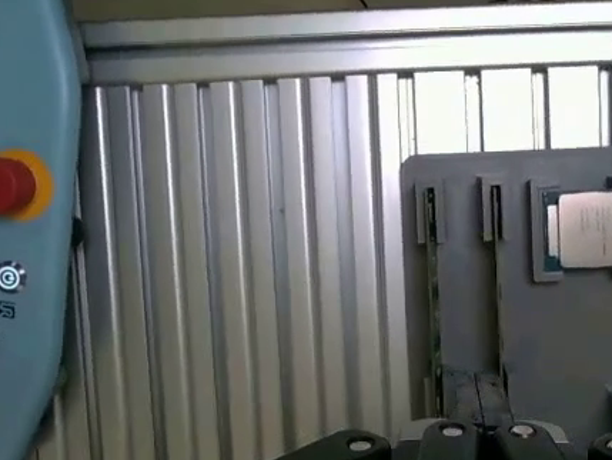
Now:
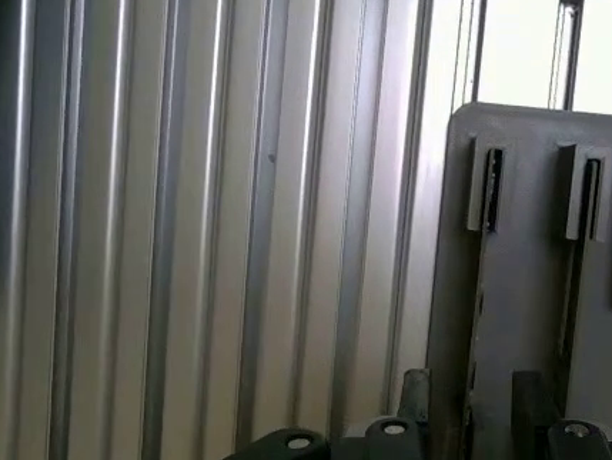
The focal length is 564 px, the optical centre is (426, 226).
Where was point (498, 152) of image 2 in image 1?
[430, 189]
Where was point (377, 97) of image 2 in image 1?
[348, 160]
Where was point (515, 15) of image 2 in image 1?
[436, 89]
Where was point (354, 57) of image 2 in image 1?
[328, 135]
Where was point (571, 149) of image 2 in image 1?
[480, 179]
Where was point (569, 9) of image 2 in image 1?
[475, 79]
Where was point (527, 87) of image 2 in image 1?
[451, 138]
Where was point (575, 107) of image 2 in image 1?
[485, 148]
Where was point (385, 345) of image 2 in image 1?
[377, 331]
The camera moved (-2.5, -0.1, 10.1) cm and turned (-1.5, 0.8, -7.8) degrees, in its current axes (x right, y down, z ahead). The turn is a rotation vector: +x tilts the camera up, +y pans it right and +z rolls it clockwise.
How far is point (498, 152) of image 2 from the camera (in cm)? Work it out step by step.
In image 1: (430, 189)
Lens distortion: small
With the camera's turn undone = (430, 189) rotated by (1.5, -0.8, 7.8) degrees = (428, 175)
Disparity in x = 428 - 498 = -70 px
Pixels from centre = 428 - 426 = 2 px
Depth = (focal length · move right - pixels from centre · move ahead) / disparity = (564 · (-2.5) - 2 · 10.1) / (-70) = (-1410 - 20.2) / (-70) = -1430.2 / (-70) = 20.4 cm
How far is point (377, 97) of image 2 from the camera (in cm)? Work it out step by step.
In image 1: (348, 160)
Lens distortion: small
With the camera's turn undone = (348, 160) rotated by (1.5, -0.8, 7.8) degrees = (350, 134)
Disparity in y = 134 - 97 = 37 px
Pixels from centre = 134 - 226 = -92 px
Depth = (focal length · move down - pixels from centre · move ahead) / disparity = (564 · (-0.1) - (-92) · 10.1) / 37 = (-56.4 - (-929.2)) / 37 = 872.8 / 37 = 23.6 cm
